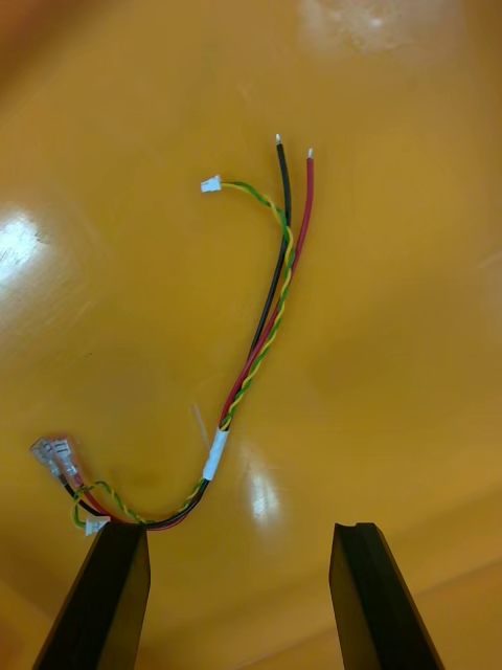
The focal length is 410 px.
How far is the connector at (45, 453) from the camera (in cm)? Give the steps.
True size ≈ 1.5 cm
Endpoints: (37, 442), (60, 471)
Apparent size = √((60 − 37)² + (471 − 442)²) = 37 px
Depth = focal length × true size ÷ apparent size = 410 × 1.5 ÷ 37 = 16.6 cm
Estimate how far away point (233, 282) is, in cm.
13.8
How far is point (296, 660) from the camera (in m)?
0.203
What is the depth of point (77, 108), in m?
0.120
